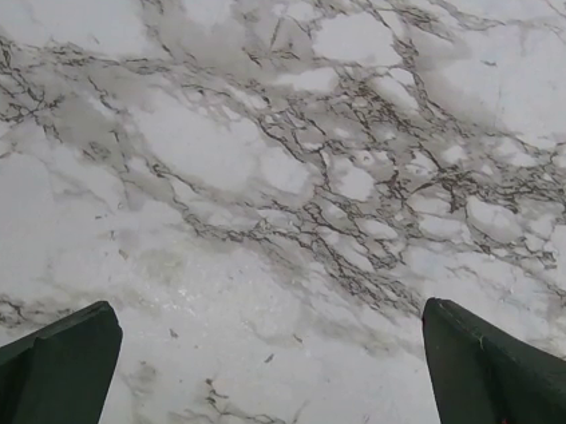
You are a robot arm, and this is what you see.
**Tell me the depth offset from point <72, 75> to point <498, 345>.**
Roughly -221 millimetres.

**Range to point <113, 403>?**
Roughly 278 millimetres.

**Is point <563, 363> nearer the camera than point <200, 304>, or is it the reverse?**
Point <563, 363>.

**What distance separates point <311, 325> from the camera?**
Roughly 299 millimetres.

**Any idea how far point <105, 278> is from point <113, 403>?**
Roughly 68 millimetres.

